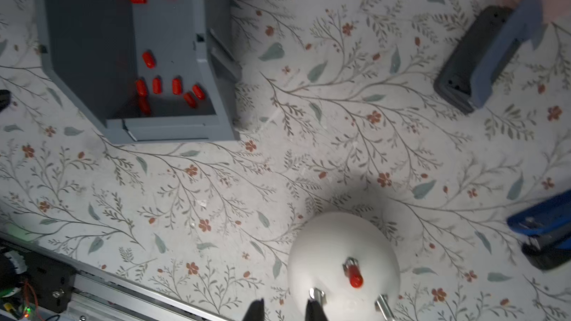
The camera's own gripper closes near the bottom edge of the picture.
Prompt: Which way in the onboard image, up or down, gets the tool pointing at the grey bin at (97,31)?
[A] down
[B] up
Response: [B]

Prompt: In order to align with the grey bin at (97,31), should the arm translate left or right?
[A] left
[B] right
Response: [A]

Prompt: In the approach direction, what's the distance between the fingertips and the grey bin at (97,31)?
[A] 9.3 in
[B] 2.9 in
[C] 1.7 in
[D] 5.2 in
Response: [A]

